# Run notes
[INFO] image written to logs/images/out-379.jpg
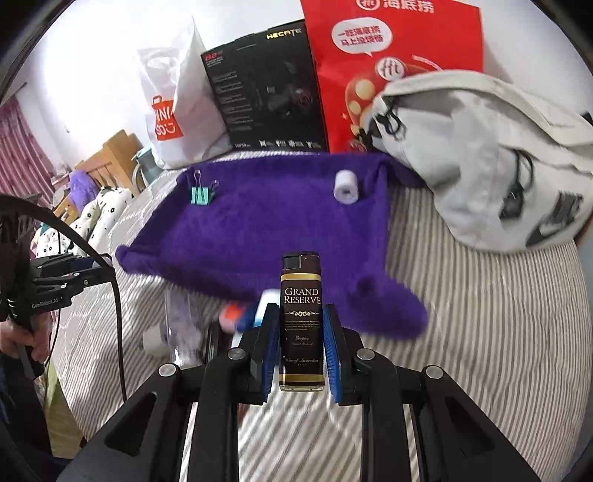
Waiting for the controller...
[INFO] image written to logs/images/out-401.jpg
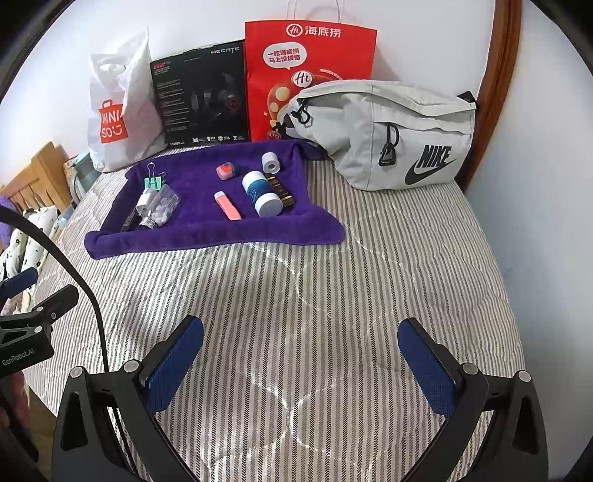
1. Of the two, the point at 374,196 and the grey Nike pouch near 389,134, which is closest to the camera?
the grey Nike pouch near 389,134
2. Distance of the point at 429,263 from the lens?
28.6 cm
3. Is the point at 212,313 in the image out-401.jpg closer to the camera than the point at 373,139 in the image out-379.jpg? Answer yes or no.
yes
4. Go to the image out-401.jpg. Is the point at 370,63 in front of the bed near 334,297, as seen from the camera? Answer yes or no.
no
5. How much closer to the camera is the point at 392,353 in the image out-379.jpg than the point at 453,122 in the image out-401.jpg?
14.8 cm
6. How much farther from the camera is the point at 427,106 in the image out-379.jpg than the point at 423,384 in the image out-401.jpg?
8.9 cm
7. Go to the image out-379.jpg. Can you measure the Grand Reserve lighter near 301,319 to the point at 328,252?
12.7 cm
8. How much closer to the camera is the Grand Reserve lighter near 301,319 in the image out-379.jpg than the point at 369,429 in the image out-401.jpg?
5.1 cm
